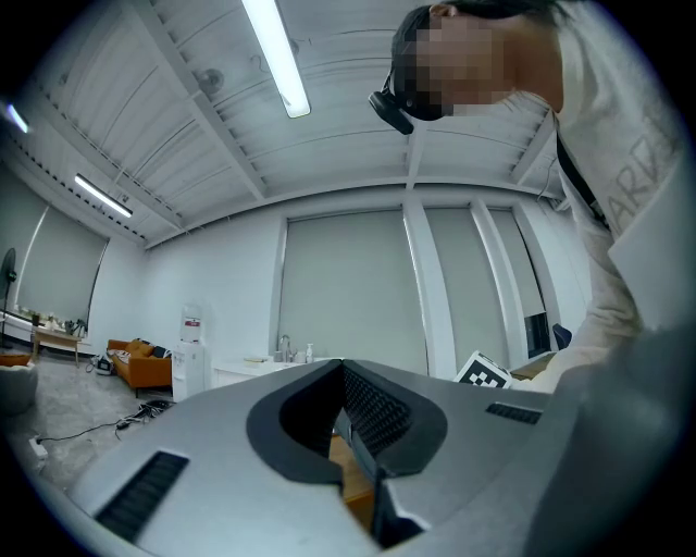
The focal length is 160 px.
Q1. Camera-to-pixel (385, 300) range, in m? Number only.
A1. 1.72

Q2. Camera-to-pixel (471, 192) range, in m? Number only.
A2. 1.81

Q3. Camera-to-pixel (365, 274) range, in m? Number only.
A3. 1.84

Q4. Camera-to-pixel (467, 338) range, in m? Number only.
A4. 1.46

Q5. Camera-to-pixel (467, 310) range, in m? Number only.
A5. 1.56

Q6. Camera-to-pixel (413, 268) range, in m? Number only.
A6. 1.80

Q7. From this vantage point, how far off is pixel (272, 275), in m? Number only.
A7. 1.77

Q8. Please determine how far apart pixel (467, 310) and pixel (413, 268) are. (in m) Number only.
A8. 0.78

